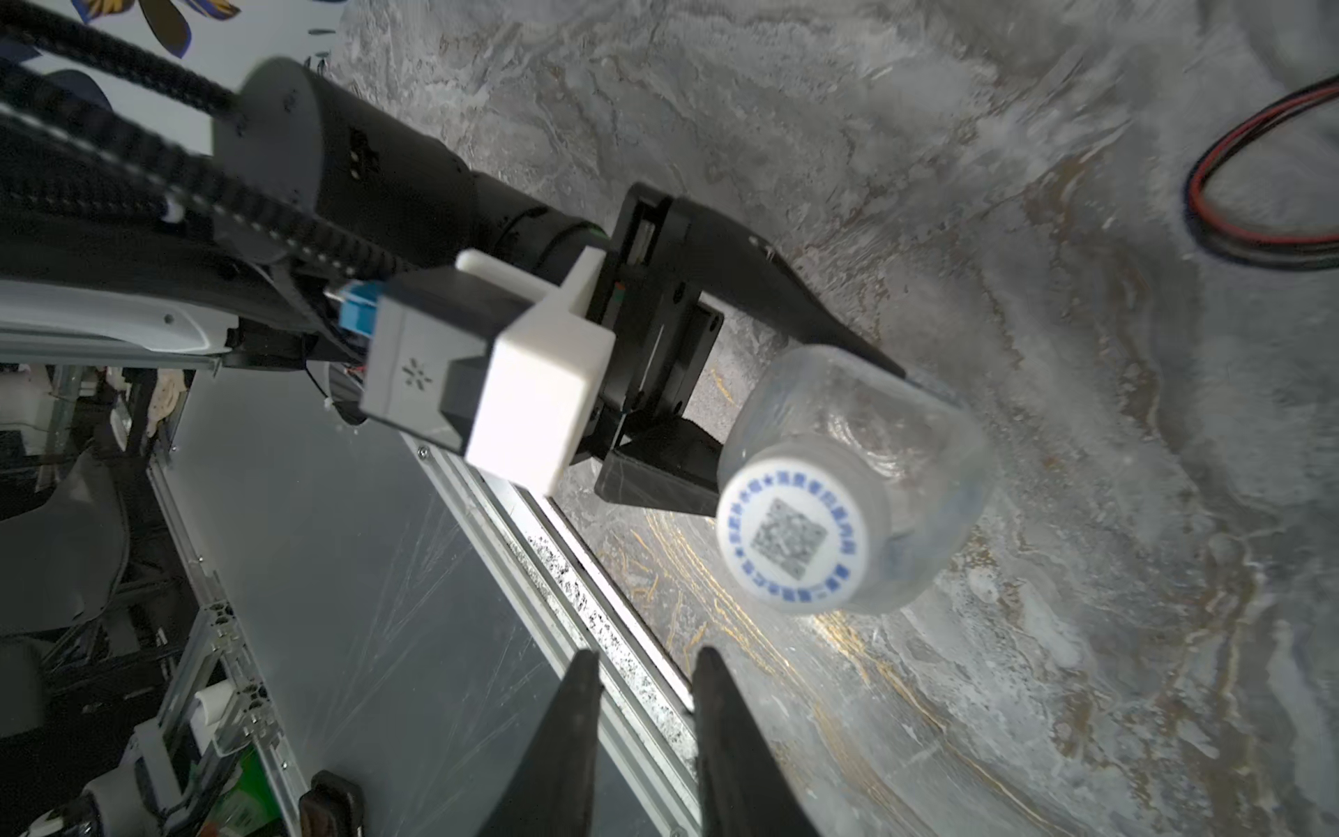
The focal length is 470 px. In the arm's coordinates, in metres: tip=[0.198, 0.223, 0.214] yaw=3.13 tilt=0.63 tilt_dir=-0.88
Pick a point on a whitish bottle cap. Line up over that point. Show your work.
Whitish bottle cap: at (802, 524)
Going straight down, the gripper lands at: (799, 504)
Error right in the picture ~ 0.029 m
Error up in the picture ~ 0.031 m (as if seen from straight overhead; perspective puts the point's pixel below the landing spot)
Picture right, in the arm's axes = (cos(yaw), sin(yaw)) = (cos(3.13), sin(3.13)) = (-1.000, 0.012)
Picture up, in the arm's axes = (-sin(yaw), cos(yaw)) = (-0.012, -1.000)
Move = error right * picture right + error up * picture up = 0.029 * (-1.000, 0.012) + 0.031 * (-0.012, -1.000) = (-0.029, -0.031) m
Target = tip + move = (0.198, 0.223) + (-0.029, -0.031) = (0.169, 0.192) m
Distance to move = sqrt((-0.029)**2 + (-0.031)**2) = 0.042 m
Already lined up (within 0.02 m)? 0.042 >= 0.02, so no
